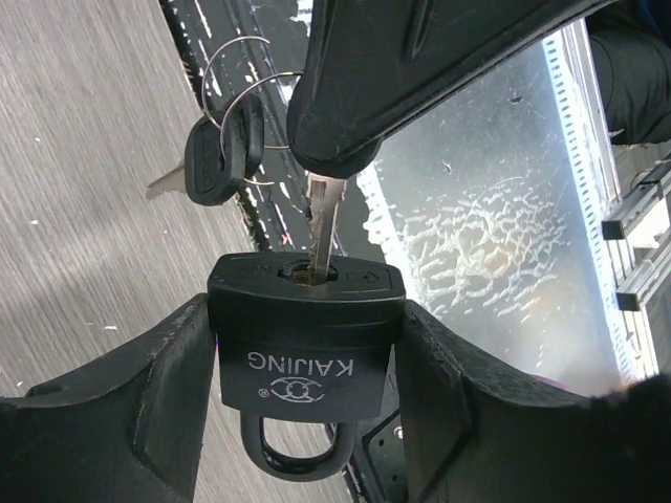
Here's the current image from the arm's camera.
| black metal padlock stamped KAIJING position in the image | <306, 357> |
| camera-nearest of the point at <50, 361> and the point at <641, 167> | the point at <50, 361> |
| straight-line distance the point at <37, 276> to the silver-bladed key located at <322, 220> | 22 centimeters |
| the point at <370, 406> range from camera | 13 centimeters |
